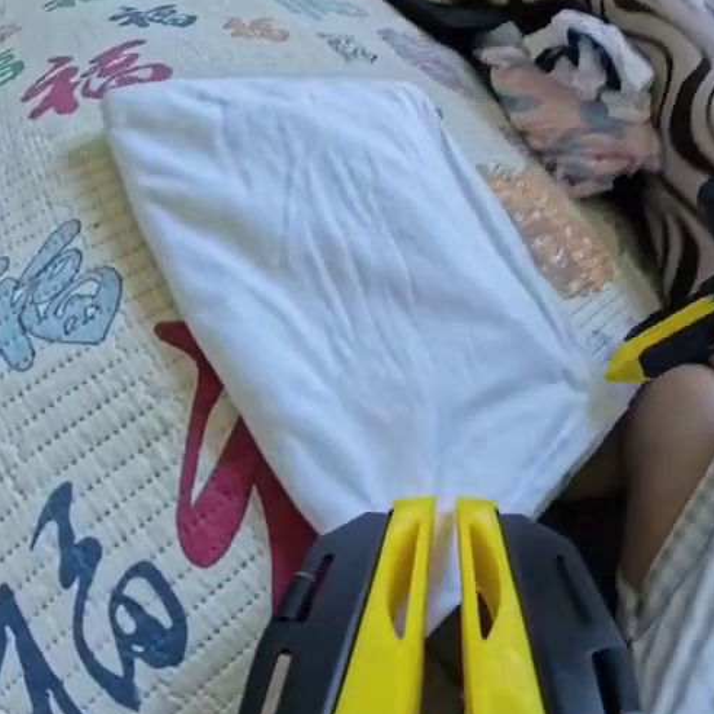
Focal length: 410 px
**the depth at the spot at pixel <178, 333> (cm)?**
19.7 cm

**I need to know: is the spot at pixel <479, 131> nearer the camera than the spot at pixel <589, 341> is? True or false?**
false

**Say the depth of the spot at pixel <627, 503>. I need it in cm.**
33.7 cm

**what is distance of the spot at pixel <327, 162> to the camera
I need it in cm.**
27.2 cm

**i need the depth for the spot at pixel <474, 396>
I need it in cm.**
24.1 cm

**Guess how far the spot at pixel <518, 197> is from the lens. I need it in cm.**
39.4 cm

